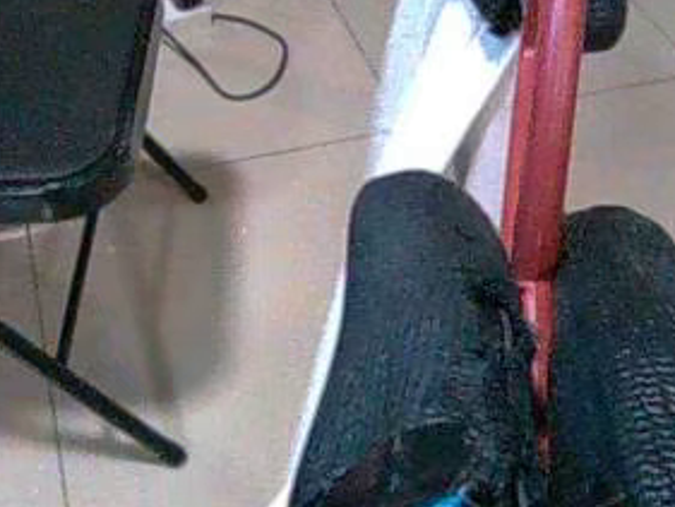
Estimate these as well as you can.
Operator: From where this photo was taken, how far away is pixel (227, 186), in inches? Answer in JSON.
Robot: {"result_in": 53.2}
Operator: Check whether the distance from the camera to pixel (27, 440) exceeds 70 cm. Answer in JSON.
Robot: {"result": true}
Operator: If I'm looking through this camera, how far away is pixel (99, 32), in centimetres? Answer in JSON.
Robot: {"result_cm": 95.8}
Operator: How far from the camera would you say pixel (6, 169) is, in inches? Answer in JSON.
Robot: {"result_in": 33.1}
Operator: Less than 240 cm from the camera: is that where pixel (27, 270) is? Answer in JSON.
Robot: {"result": true}
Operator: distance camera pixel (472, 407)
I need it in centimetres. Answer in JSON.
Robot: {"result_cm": 6.4}
